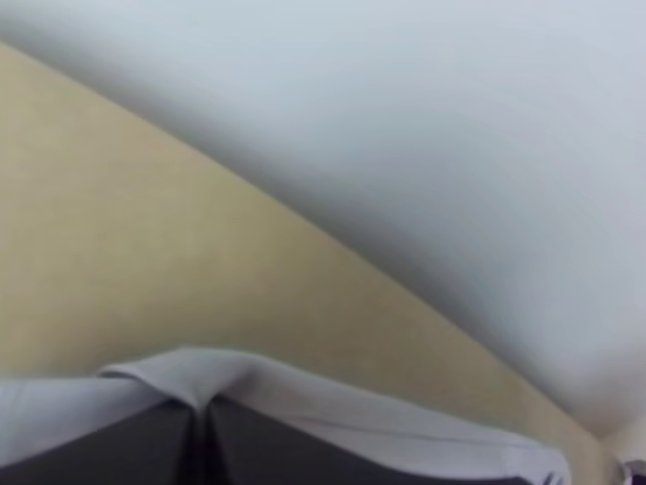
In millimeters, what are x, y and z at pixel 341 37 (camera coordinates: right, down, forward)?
(23, -176, 394)

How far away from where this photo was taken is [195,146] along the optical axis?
0.468 metres

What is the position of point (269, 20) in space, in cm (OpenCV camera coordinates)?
(-3.6, -18.9, 38.1)

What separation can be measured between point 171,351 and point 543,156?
1.467 feet

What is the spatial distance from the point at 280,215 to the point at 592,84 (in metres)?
0.366

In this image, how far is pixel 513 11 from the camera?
370 millimetres

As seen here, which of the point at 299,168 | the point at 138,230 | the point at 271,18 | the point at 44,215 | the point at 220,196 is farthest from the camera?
the point at 299,168

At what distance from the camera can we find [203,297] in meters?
0.186

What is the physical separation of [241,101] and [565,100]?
1.054 ft

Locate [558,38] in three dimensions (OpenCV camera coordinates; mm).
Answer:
(229, -186, 383)

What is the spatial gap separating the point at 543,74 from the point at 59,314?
44.5 centimetres

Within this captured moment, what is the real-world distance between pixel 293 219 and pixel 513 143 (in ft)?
1.004

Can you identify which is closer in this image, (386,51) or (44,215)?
(44,215)

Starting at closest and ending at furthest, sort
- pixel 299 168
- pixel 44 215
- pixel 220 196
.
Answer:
pixel 44 215, pixel 220 196, pixel 299 168

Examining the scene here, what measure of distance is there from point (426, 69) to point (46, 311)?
1.246 ft

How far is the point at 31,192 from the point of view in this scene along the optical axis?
15.3 centimetres

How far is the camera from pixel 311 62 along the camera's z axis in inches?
16.15

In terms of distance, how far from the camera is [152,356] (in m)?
0.149

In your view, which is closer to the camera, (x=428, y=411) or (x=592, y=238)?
(x=428, y=411)

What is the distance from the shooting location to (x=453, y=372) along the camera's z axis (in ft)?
0.997

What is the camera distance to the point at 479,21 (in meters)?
0.379

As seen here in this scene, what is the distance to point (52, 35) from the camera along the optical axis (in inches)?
14.65

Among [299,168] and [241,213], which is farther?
[299,168]
